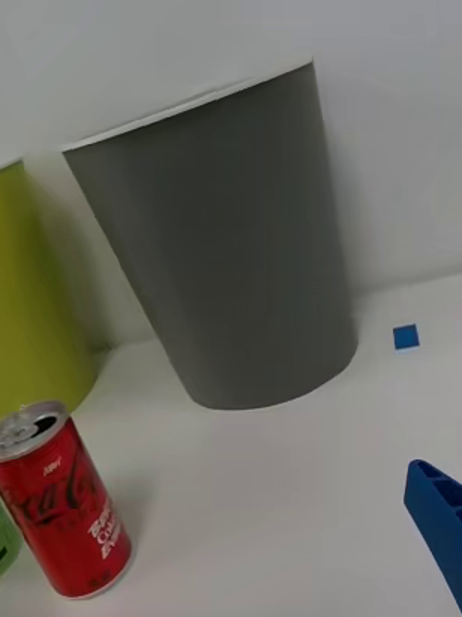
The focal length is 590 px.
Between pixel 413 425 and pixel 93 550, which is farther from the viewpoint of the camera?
pixel 413 425

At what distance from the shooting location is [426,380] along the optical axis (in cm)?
42.9

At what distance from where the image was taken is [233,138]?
0.372 meters

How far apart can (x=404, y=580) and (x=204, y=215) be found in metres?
0.241

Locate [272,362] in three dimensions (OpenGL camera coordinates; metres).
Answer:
(0.030, -0.041, -0.444)

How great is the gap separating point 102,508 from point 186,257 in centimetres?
17.5

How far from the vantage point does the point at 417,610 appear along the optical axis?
268 millimetres

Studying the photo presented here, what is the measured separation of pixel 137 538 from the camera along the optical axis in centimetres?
36.3

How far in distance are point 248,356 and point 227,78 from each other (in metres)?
0.260

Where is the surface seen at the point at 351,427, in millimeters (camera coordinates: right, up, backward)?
(81, -80, -404)

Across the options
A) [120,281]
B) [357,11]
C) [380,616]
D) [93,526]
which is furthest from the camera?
[120,281]

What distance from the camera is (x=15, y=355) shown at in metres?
0.501

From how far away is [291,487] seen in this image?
1.201 feet

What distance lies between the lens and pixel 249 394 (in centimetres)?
45.5

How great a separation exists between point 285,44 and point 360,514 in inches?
15.37

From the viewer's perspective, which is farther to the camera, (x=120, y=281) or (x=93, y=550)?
(x=120, y=281)

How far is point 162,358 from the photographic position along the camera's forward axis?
0.599 m

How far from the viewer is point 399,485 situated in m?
0.342

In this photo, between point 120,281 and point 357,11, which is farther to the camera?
point 120,281

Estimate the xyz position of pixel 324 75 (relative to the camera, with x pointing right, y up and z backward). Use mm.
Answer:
(82, 204, -523)

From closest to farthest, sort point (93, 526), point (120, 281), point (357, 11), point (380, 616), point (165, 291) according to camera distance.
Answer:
point (380, 616) → point (93, 526) → point (165, 291) → point (357, 11) → point (120, 281)

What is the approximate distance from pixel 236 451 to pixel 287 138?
0.217 m

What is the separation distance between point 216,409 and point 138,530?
0.131 metres
